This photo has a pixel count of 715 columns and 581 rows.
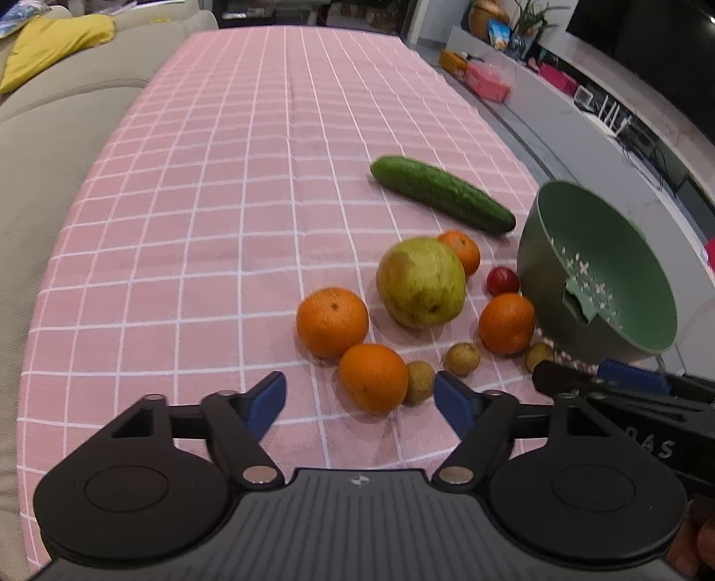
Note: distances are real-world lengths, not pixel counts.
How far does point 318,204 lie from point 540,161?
5.523ft

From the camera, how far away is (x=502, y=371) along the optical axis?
25.5cm

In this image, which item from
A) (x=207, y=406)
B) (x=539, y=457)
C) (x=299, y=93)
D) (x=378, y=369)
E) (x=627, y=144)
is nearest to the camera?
(x=539, y=457)

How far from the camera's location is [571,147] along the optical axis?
1.361m

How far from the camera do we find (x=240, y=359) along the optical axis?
0.213m

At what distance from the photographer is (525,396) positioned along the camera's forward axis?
0.246 meters

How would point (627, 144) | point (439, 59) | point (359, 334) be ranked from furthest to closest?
point (439, 59) > point (627, 144) > point (359, 334)

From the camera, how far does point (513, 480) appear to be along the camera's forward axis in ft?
0.179

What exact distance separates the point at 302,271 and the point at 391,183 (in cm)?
14.4

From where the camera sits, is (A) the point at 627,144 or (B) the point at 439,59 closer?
(A) the point at 627,144

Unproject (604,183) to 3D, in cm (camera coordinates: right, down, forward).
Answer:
(117.8, -55.9, 122.3)

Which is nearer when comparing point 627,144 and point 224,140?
point 224,140

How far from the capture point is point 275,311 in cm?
23.8

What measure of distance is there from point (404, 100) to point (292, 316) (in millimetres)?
460

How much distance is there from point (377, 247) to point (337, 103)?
291mm

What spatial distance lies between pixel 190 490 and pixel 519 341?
0.247 metres

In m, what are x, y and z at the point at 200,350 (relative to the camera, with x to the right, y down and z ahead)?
(-0.110, 0.035, 0.210)

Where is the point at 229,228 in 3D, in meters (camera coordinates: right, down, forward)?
(-0.114, -0.061, 0.270)

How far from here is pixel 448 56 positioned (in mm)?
1888

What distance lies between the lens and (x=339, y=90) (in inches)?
18.64

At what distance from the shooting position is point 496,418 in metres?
0.082

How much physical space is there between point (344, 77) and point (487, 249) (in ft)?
1.405

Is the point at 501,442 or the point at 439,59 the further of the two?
the point at 439,59
